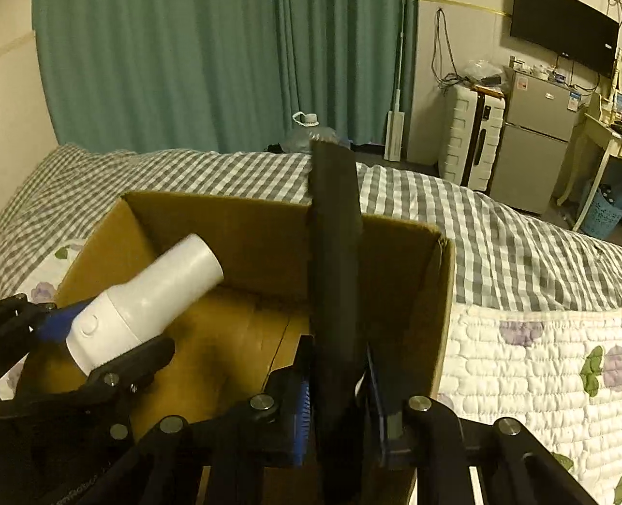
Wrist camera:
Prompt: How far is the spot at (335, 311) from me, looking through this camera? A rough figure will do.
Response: 10 centimeters

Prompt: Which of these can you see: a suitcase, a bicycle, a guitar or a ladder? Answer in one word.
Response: Suitcase

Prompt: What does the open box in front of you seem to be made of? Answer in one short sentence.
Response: It seems to be made of cardboard.

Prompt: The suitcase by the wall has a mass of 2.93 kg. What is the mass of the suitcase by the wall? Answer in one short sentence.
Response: The suitcase has a mass of 2.93 kg.

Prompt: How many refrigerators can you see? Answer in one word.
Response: One

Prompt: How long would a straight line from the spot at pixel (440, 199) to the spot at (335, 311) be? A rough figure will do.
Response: 26 centimeters

